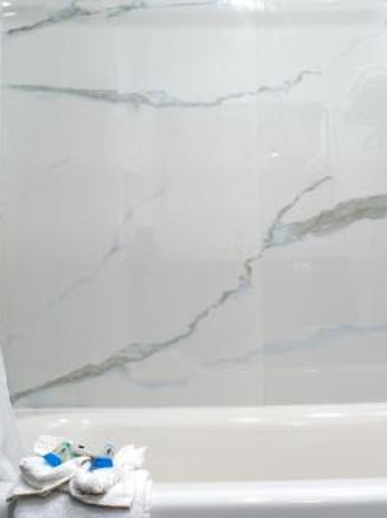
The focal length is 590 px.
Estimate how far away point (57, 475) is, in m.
0.885
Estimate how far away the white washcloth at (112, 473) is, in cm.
86.8
